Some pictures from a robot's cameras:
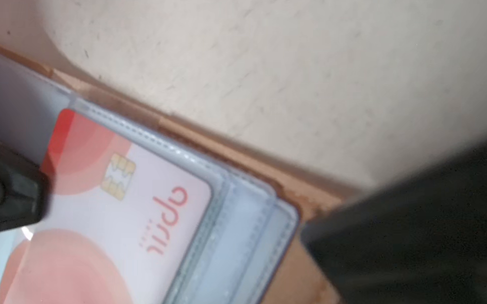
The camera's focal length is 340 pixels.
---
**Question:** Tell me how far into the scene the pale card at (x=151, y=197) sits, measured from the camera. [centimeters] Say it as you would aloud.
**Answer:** nine centimetres

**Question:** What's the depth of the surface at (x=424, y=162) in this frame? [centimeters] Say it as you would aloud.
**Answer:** eight centimetres

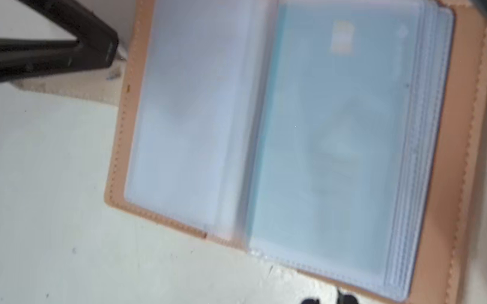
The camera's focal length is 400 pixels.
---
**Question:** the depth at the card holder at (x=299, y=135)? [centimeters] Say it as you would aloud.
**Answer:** fifteen centimetres

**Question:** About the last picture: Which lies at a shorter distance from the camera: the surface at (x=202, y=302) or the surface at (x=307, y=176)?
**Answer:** the surface at (x=307, y=176)

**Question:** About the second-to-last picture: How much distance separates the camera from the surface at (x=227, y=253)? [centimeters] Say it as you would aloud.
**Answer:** nine centimetres

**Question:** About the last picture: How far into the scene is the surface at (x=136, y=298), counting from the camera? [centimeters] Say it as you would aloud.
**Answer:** twenty-two centimetres

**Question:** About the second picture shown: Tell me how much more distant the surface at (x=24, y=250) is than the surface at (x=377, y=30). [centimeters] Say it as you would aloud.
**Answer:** thirteen centimetres

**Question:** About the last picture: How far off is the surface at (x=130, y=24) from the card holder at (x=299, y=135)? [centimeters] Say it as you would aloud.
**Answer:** eleven centimetres

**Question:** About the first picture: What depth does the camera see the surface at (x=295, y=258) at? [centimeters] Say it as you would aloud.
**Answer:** nine centimetres

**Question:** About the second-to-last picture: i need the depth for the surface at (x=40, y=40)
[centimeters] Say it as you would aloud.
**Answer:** eleven centimetres

